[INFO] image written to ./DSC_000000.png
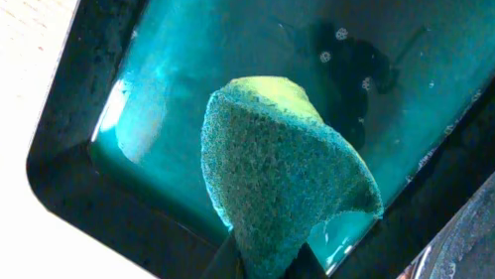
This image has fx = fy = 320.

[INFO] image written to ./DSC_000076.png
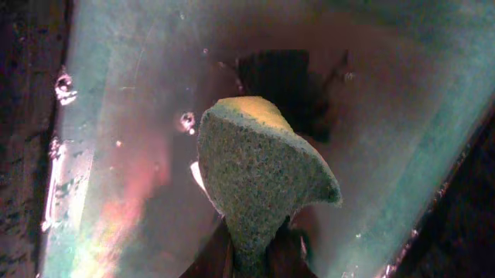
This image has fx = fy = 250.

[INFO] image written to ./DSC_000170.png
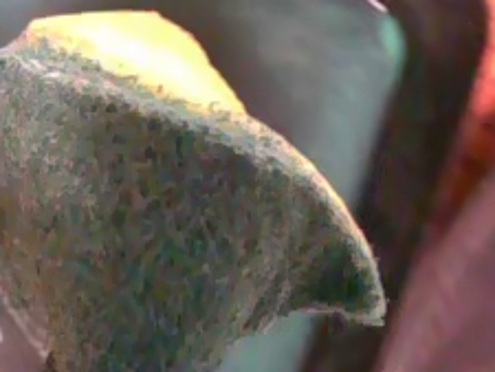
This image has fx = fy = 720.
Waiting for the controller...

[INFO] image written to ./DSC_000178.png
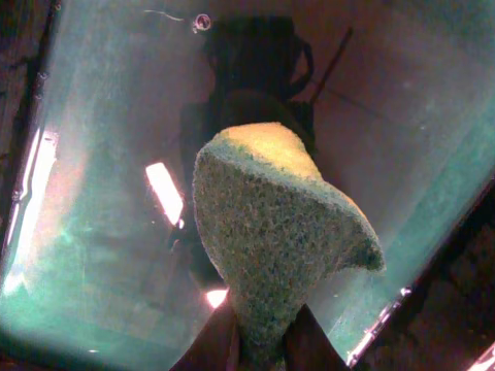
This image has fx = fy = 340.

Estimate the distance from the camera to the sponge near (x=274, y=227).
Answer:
Looks like 74 millimeters.
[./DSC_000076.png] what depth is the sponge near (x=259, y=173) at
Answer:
Its depth is about 75 millimeters.
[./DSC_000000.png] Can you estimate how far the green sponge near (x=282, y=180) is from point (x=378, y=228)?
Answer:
My estimate is 125 millimeters.
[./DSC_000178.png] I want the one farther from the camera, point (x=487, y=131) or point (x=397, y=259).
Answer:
Point (x=397, y=259) is the more distant one.
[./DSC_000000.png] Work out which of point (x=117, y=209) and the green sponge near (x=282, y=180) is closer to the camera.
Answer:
Closer: the green sponge near (x=282, y=180)
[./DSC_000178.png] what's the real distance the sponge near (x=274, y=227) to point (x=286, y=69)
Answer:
The distance is about 66 millimeters.
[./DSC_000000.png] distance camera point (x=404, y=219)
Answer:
Depth: 160 millimeters.
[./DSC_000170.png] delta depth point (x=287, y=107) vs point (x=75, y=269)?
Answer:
Roughly 163 millimeters farther from the camera.
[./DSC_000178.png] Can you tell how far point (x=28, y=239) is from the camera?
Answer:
The camera is 141 millimeters from point (x=28, y=239).
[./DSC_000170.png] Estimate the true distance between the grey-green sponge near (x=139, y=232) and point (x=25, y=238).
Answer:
Approximately 15 millimeters.
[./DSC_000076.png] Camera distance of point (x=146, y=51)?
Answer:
The camera is 103 millimeters from point (x=146, y=51).
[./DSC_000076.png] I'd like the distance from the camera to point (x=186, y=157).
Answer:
About 114 millimeters from the camera.
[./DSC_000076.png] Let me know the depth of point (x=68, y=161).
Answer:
Looks like 118 millimeters.
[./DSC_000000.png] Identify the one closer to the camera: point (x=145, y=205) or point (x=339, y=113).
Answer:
The nearer one is point (x=339, y=113).
